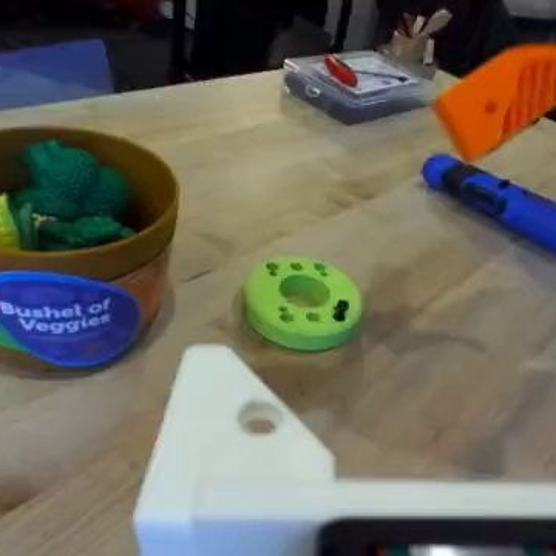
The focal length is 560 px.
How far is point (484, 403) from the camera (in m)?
0.396
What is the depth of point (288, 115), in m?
0.720
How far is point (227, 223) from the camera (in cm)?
50.2
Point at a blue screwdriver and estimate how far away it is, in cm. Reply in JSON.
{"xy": [550, 224], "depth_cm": 56.5}
